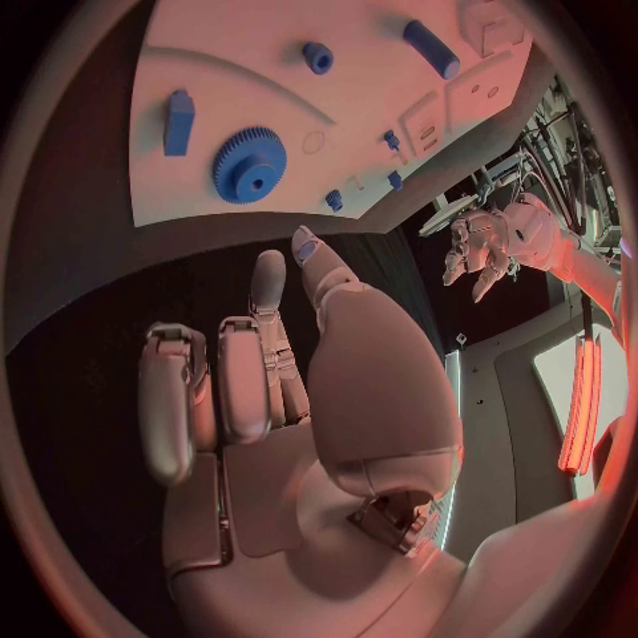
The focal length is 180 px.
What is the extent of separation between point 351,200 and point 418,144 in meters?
0.130

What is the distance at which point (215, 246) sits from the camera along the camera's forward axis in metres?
0.195

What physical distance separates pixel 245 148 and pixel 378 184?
0.241 metres

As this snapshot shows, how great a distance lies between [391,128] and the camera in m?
0.147

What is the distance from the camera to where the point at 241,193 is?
0.120m

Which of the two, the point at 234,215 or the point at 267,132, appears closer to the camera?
the point at 267,132

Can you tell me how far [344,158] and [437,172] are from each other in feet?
1.043

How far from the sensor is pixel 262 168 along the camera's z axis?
11.1cm

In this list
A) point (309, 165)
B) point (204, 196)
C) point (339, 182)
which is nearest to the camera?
point (204, 196)

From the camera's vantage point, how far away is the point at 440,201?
111.5 centimetres

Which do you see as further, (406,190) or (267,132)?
(406,190)

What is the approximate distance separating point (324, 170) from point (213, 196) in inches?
4.80

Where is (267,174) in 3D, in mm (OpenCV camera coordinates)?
(-36, -90, 119)

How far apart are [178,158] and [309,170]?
12.7cm

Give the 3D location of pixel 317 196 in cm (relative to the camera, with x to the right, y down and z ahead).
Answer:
(0.4, -13.1, 21.6)

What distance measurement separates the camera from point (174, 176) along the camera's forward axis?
8.7cm

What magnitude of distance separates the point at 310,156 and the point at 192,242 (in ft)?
0.466

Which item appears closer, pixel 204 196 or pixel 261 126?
pixel 261 126

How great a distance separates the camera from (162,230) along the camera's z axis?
11.9 centimetres

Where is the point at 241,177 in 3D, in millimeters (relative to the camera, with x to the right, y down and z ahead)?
(-53, -83, 108)

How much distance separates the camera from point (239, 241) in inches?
8.64

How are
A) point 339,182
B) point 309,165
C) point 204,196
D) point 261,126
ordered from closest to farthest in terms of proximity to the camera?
point 261,126, point 204,196, point 309,165, point 339,182

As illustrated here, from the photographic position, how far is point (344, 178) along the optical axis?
208 millimetres
